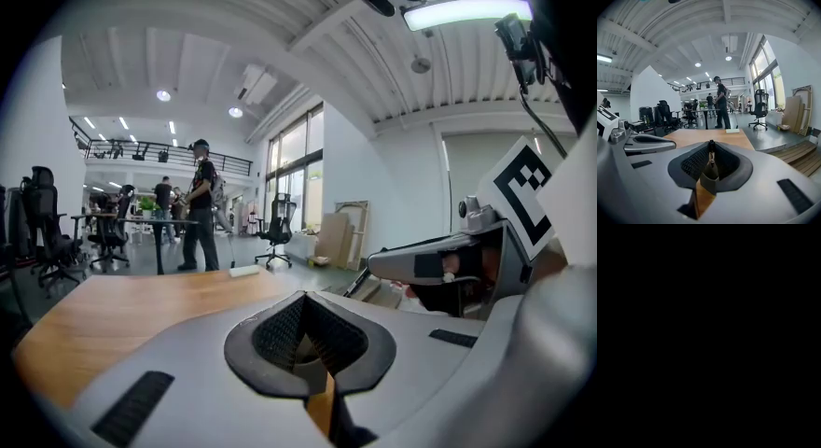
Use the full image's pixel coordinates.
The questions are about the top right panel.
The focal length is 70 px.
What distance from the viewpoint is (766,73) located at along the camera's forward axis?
95.79 inches

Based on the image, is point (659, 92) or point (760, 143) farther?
point (659, 92)

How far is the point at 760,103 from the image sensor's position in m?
1.56

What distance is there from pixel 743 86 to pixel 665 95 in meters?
6.11

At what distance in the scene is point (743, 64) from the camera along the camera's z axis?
447.6 cm

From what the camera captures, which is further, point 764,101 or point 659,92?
point 659,92

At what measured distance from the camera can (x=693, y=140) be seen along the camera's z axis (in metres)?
0.66

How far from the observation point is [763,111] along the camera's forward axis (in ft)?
5.08

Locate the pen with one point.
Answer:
[710, 159]

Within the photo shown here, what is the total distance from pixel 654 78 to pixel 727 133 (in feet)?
14.76

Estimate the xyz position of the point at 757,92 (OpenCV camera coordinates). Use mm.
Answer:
(1361, -561, 1548)

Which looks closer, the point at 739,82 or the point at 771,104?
the point at 771,104

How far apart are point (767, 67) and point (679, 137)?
4333 mm

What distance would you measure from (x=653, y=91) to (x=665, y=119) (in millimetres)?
2322

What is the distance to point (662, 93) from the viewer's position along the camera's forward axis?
3.63 meters

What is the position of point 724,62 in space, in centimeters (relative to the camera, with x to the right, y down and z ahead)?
(135.8, -448.8, 498.3)

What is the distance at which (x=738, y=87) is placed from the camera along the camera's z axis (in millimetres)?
5214

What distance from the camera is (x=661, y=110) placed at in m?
1.83

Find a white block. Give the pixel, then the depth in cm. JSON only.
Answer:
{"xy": [732, 130], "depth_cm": 76.1}
